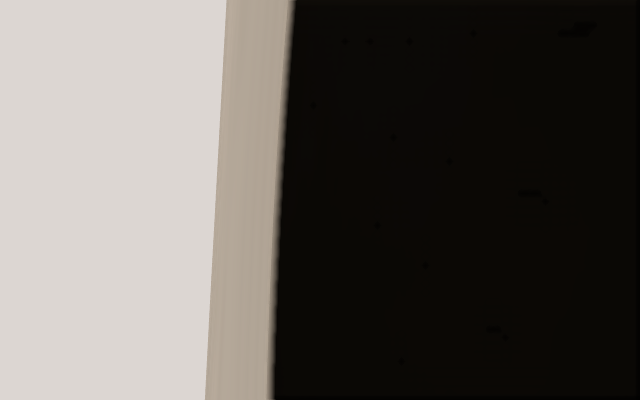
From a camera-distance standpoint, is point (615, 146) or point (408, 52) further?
point (408, 52)

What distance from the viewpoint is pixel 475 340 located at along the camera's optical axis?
12.1 cm

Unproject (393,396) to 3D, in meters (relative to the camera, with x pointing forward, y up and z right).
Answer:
(0.171, -0.055, 0.021)

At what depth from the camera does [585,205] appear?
0.287 feet

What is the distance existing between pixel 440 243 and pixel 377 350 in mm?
61

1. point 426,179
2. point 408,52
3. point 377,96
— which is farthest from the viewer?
point 377,96

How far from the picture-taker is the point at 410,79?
172 millimetres

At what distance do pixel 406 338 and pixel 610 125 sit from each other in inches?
3.71

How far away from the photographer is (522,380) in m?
0.10

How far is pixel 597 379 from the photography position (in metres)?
0.08

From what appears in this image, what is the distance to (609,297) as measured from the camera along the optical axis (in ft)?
0.27

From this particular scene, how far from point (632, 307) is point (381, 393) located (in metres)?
0.12

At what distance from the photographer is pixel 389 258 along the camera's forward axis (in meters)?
0.18

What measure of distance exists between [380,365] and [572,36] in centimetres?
12.1

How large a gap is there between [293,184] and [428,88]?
267mm

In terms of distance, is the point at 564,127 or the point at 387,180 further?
the point at 387,180

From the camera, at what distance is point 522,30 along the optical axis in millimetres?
109

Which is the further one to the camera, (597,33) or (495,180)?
(495,180)

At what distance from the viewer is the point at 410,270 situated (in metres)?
0.16

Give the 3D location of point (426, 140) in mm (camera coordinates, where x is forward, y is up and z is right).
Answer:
(156, 15, 27)

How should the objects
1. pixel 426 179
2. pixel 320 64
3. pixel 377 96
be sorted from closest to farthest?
pixel 426 179
pixel 377 96
pixel 320 64

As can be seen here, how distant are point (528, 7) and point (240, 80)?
66mm

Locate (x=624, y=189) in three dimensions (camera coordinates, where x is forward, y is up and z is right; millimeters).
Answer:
(79, 1, 39)
